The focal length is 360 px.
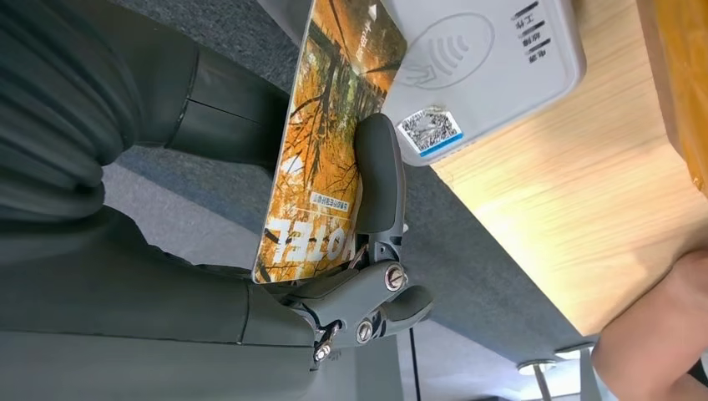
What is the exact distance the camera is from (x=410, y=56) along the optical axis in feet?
0.453

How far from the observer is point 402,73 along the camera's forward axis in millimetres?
144
